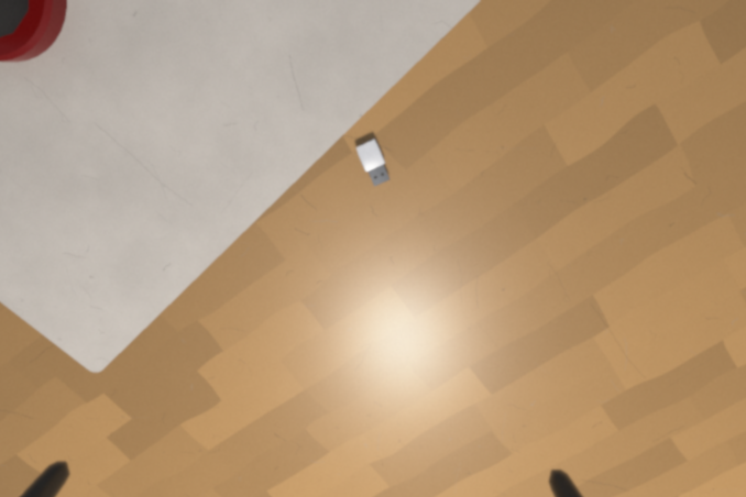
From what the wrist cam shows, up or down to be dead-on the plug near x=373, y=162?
up
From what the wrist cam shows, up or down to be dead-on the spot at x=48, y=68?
up
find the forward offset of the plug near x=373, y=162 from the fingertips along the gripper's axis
about 11.4 inches
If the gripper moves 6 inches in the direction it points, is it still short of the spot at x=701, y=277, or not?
yep
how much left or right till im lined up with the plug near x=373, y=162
right by 0.8 inches
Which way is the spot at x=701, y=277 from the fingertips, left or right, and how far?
right by 10.8 inches
